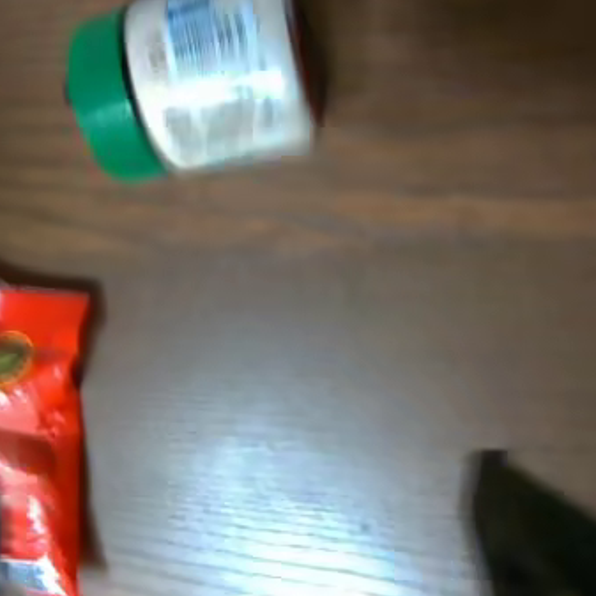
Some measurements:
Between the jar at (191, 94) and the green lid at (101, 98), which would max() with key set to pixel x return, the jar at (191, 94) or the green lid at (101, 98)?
the jar

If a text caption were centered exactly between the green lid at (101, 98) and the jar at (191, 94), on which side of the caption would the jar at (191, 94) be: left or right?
right

